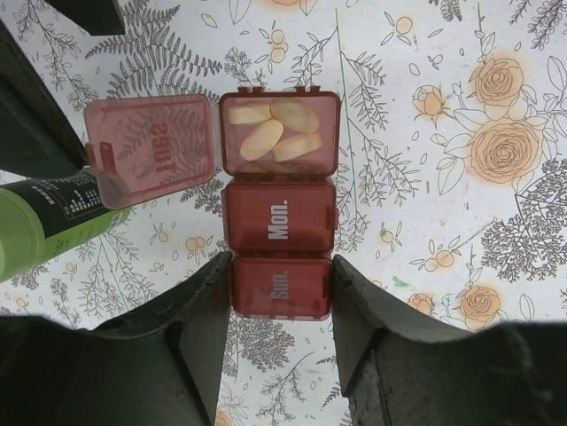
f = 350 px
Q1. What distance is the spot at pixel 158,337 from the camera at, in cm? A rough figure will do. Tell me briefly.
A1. Maybe 6 centimetres.

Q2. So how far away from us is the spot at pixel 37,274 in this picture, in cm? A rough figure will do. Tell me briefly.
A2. Estimated at 30 centimetres.

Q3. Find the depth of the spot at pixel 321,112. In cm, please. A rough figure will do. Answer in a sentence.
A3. The spot at pixel 321,112 sits about 11 centimetres away.

